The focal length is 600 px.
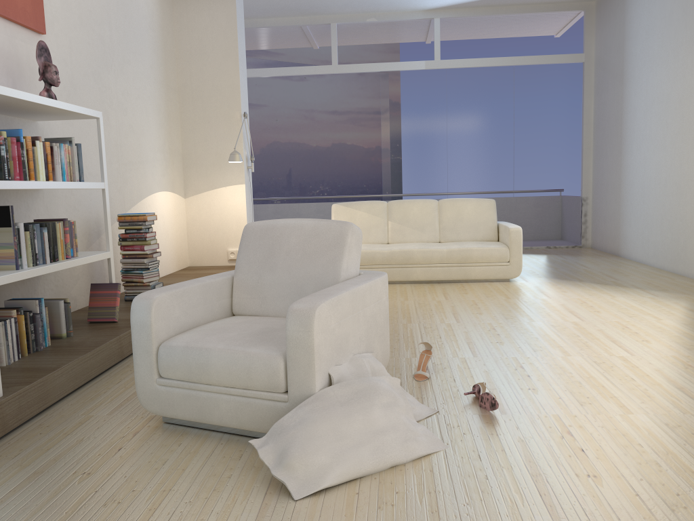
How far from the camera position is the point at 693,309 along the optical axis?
4618 mm

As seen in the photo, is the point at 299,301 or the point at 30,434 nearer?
the point at 299,301

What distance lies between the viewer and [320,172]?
14.9 meters

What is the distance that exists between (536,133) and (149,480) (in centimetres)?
820

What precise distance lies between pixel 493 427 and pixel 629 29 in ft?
22.2

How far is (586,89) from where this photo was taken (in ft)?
29.1

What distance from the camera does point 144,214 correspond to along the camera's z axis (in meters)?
4.71

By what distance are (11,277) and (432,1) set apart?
7.23 m

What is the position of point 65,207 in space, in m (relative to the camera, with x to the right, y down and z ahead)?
(-2.05, -0.38, 4.37)

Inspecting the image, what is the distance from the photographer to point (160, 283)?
16.1 ft

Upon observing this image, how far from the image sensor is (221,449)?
236 cm

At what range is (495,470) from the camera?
2.12 metres

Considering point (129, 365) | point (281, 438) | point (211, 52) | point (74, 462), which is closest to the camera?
point (281, 438)

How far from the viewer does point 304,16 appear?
355 inches

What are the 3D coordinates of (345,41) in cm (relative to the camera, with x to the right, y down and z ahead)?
(-2, -374, 1029)

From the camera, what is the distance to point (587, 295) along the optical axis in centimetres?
533

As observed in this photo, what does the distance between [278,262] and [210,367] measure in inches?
27.7

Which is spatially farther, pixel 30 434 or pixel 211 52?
pixel 211 52

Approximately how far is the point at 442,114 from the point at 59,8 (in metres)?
5.93

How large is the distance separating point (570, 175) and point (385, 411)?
25.4 ft

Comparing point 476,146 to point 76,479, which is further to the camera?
point 476,146

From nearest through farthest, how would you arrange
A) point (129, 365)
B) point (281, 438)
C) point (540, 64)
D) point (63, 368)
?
point (281, 438)
point (63, 368)
point (129, 365)
point (540, 64)

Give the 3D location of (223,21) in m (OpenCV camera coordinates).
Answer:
(-1.36, -2.63, 6.62)
